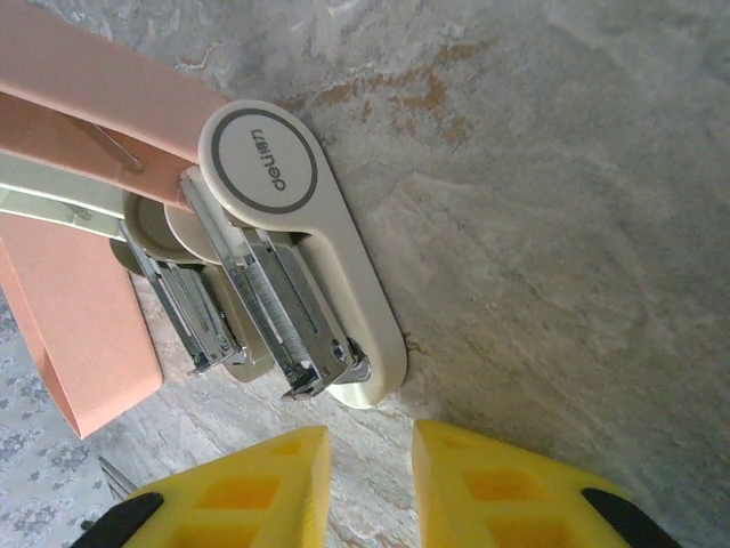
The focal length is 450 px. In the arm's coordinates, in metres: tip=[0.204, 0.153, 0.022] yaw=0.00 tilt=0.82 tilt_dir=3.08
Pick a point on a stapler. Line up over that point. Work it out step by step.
Stapler: at (95, 166)
Going straight down, the gripper lands at: (407, 417)
Error right in the image: about -0.046 m
Error up in the image: about 0.057 m
Image right, in the arm's axes = (cos(yaw), sin(yaw)) = (cos(0.00), sin(0.00)) = (1.000, 0.000)
Image up, in the arm's axes = (-sin(yaw), cos(yaw)) = (0.000, 1.000)
Move = error right * image right + error up * image up = -0.046 * (1.000, 0.000) + 0.057 * (0.000, 1.000) = (-0.046, 0.057) m
Target = tip + move = (0.204, 0.153) + (-0.046, 0.057) = (0.158, 0.210) m
Length of the move = sqrt((-0.046)^2 + 0.057^2) = 0.073 m
Already lined up (within 0.02 m)? 0.073 >= 0.02, so no
